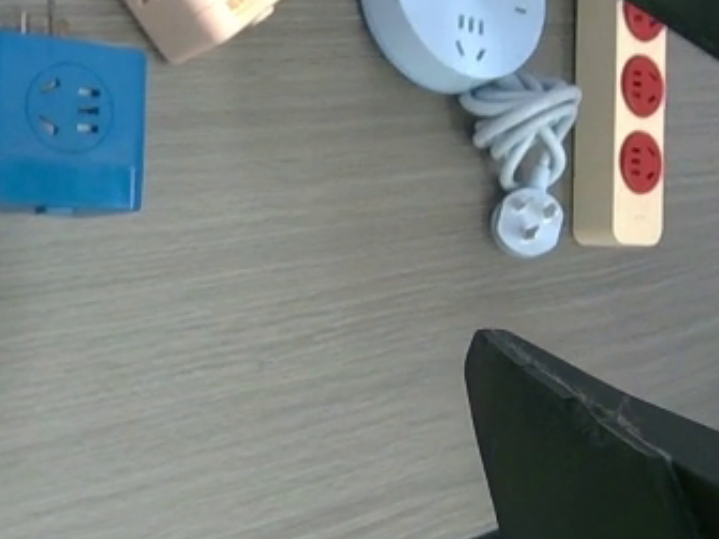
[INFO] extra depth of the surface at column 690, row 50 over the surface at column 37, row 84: 32.7 cm
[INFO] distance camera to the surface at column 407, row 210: 44.6 cm
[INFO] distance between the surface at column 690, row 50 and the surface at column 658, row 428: 55.6 cm
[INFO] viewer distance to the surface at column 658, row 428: 10.1 cm
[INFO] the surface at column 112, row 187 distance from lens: 28.8 cm
